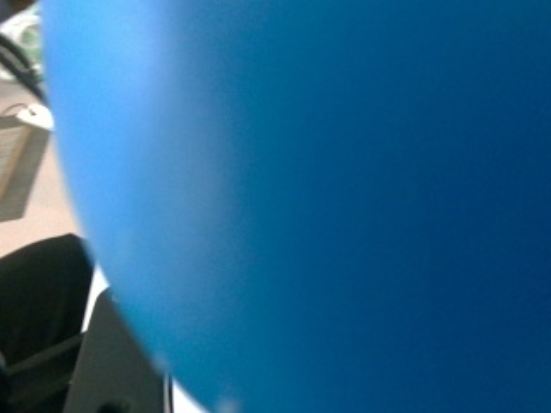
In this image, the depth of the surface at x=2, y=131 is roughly 1.5 meters.
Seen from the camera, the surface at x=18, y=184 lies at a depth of 1.3 meters.
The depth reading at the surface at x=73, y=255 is 0.4 meters.
